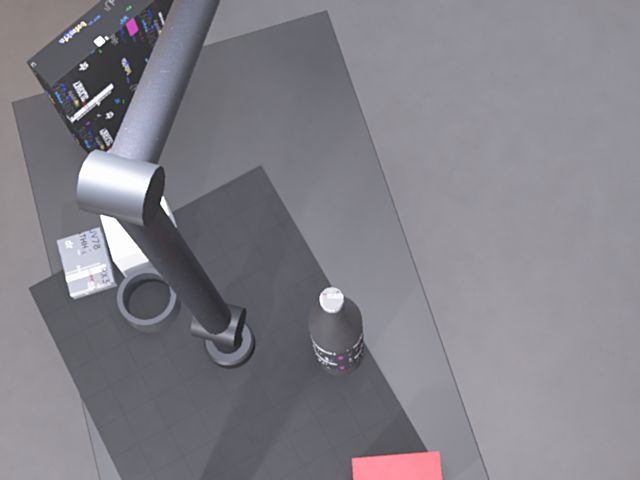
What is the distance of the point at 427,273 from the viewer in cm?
268.8

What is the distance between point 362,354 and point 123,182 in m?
0.771

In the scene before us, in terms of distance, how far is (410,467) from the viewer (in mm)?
1657

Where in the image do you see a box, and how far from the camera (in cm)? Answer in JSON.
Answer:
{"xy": [86, 263], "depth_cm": 182.6}

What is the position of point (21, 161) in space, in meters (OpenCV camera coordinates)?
(-0.737, -0.194, 2.835)

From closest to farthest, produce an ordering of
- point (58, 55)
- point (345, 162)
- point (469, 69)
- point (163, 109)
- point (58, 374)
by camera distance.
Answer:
1. point (163, 109)
2. point (58, 55)
3. point (345, 162)
4. point (58, 374)
5. point (469, 69)

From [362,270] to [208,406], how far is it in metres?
0.322

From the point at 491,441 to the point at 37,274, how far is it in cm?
113.1

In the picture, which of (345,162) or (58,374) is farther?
(58,374)

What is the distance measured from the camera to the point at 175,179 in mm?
1894

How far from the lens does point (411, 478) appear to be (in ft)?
5.419

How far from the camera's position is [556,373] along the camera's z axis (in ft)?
8.519

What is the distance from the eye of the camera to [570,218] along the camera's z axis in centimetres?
271.4

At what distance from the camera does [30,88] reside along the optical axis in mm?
2899

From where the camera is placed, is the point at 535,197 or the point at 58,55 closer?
the point at 58,55

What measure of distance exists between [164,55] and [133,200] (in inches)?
7.26

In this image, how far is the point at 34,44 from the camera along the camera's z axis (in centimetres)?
293.9

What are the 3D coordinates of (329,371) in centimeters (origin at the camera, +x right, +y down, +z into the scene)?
(1.5, 20.1, 176.0)
